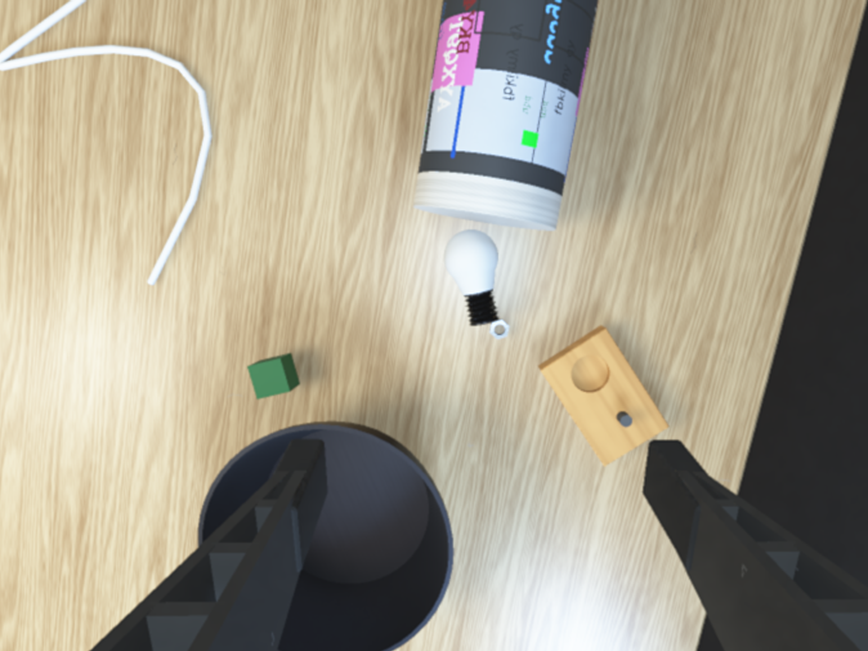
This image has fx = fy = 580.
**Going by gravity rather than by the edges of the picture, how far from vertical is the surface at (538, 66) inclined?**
70°.

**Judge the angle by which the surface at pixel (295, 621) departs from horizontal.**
75°.

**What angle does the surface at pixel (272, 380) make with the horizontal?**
0°.

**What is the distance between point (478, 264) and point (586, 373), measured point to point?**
3 inches.

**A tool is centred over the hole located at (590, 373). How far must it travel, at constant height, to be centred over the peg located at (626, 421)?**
1 inch.

